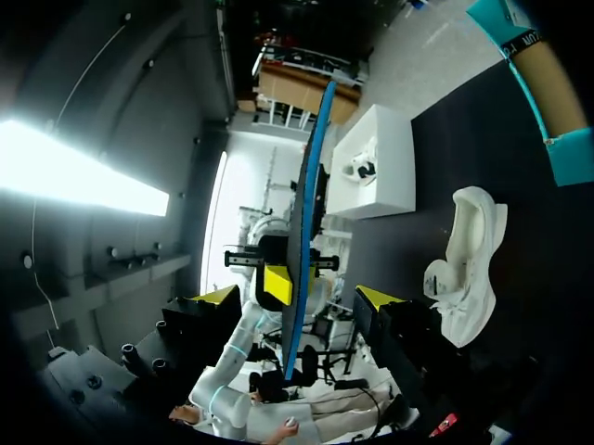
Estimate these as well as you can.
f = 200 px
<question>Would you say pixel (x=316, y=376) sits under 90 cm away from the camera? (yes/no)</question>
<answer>No</answer>
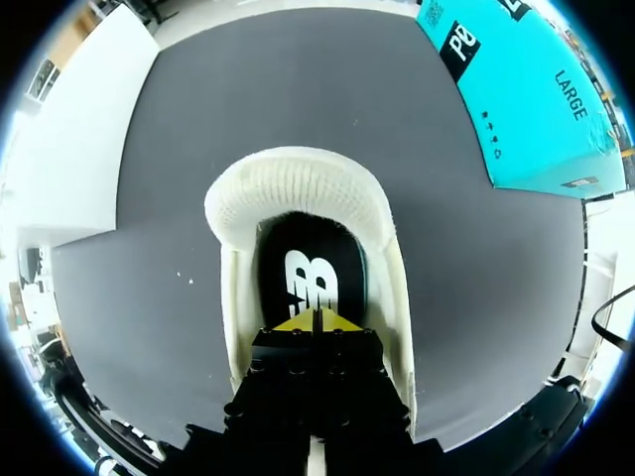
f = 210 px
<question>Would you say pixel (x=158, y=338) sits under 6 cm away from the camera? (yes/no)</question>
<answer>No</answer>
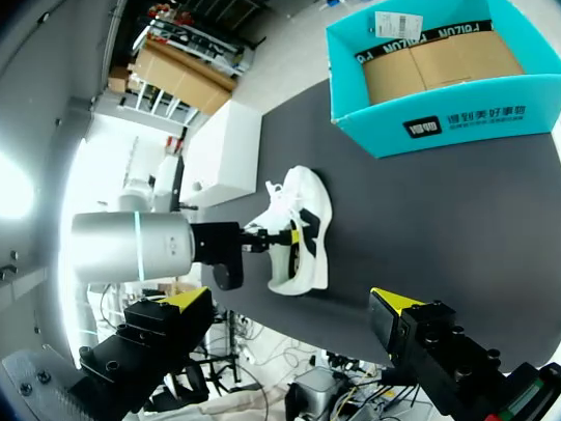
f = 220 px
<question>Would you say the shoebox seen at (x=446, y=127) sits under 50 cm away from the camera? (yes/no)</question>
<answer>Yes</answer>
